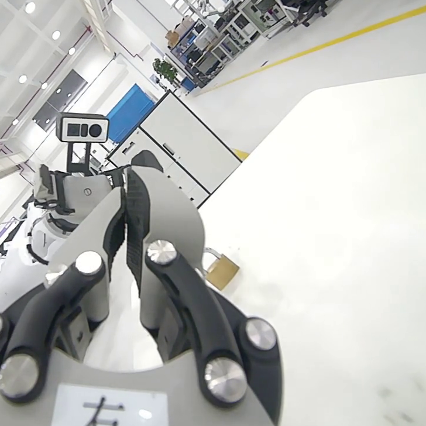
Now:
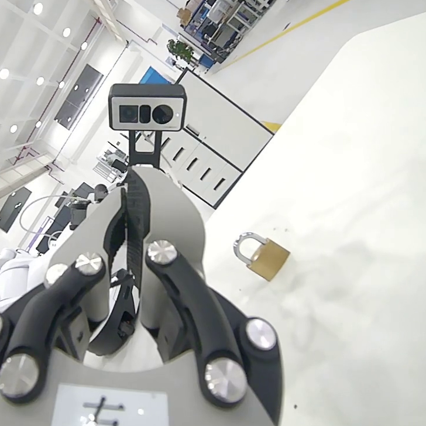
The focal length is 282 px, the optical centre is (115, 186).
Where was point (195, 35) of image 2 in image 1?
[180, 58]
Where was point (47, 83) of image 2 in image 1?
[30, 82]
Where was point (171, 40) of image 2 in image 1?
[157, 59]
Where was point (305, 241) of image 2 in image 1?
[253, 259]
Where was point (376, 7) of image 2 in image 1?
[344, 58]
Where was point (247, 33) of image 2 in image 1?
[229, 64]
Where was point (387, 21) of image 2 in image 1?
[352, 72]
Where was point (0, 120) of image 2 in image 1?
out of view
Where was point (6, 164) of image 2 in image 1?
out of view
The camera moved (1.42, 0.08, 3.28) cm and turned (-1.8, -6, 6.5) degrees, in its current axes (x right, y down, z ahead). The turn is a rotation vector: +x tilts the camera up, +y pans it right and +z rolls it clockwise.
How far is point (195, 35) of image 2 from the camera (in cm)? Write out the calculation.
Match in image 1: (180, 58)
Lens distortion: small
With the camera's turn undone = (180, 58) rotated by (1.8, 6, -6.5) degrees = (197, 35)
Disparity in x = 197 - 195 = 2 px, too small to triangulate
Depth by eye ≈ 617.5 cm
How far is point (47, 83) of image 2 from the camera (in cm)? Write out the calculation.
Match in image 1: (30, 82)
Lens distortion: small
With the camera's turn undone = (30, 82) rotated by (1.8, 6, -6.5) degrees = (49, 83)
Disparity in x = 49 - 47 = 2 px, too small to triangulate
Depth by eye ≈ 692.9 cm
